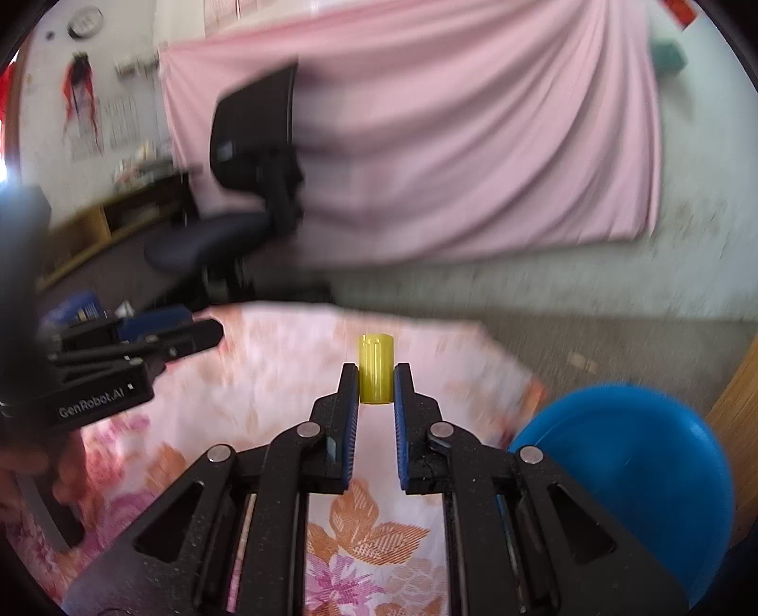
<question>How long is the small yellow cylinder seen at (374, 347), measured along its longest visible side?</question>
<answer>around 1.2 inches</answer>
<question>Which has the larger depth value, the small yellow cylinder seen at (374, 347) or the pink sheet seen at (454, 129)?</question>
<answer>The pink sheet is deeper.</answer>
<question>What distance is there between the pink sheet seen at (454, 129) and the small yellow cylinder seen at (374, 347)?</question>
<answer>About 34.6 inches apart.</answer>
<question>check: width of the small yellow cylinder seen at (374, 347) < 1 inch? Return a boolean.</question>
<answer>true</answer>
